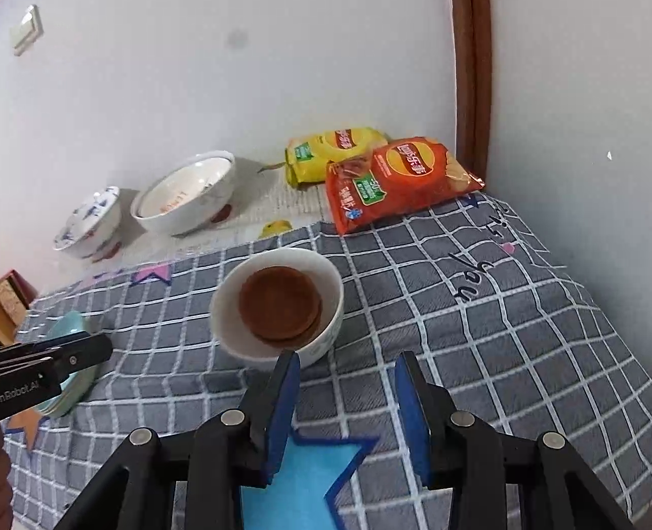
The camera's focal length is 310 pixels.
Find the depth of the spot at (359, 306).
31.1 centimeters
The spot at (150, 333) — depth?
34.0 centimeters
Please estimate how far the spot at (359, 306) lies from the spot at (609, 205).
34.8 centimeters
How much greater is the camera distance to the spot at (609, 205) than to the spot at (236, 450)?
20.2 centimeters
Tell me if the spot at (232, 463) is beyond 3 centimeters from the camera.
yes
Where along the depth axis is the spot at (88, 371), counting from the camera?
28.6 centimeters
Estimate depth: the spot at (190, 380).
27.7 centimeters
